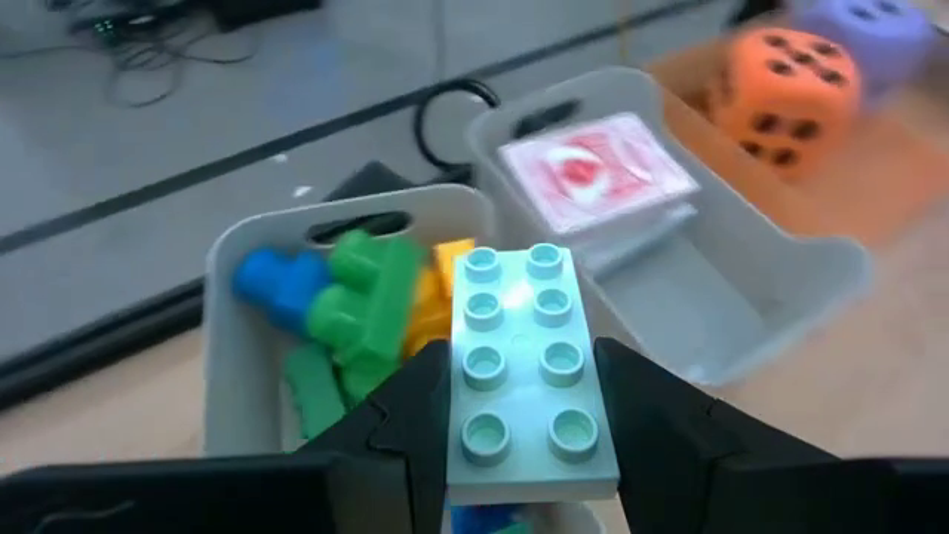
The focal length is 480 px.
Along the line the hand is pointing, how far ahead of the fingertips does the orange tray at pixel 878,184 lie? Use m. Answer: about 0.286m
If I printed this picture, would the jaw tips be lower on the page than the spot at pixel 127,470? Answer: no
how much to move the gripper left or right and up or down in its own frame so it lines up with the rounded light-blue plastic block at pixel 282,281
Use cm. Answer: left by 10.4cm / down by 2.7cm
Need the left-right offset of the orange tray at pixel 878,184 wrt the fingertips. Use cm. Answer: right by 30.9cm
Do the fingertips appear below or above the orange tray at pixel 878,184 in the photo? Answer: below
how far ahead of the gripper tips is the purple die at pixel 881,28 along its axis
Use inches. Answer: about 12.1in
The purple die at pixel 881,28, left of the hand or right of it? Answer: right
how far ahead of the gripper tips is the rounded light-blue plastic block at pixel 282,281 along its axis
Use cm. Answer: about 11.7cm
